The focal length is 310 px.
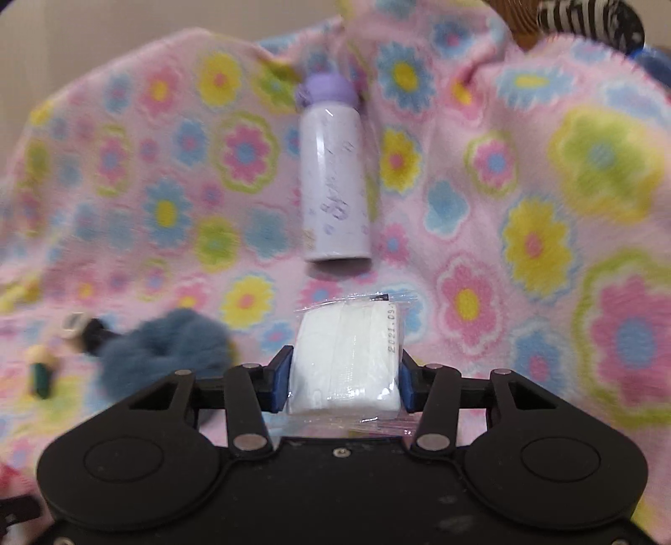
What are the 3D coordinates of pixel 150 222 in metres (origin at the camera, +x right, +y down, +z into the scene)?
(-0.209, -0.058, 0.288)

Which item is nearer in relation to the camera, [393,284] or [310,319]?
[310,319]

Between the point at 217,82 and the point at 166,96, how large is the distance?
5.8 cm

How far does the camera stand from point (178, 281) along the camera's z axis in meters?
0.30

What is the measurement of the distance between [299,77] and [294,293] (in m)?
0.23

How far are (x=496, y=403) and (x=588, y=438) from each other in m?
0.03

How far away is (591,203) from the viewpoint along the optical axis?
0.371ft

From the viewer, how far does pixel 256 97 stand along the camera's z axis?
271 mm

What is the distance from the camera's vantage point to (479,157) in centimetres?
19.9

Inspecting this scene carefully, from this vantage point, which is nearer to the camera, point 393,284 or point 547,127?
point 547,127

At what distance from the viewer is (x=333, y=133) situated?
0.27 metres

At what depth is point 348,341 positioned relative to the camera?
128mm

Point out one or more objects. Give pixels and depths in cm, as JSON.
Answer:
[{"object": "blue fluffy pouf", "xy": [164, 348], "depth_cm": 18.0}, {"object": "wrapped tissue pack", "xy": [345, 360], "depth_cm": 12.1}]

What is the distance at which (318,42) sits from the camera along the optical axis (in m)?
0.28

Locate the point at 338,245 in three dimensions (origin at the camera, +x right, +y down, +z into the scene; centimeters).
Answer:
(-0.5, -2.6, 26.0)

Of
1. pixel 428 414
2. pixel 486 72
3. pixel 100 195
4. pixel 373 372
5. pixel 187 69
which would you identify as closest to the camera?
pixel 428 414

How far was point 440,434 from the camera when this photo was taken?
0.193 ft

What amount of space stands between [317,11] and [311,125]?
16.4 cm
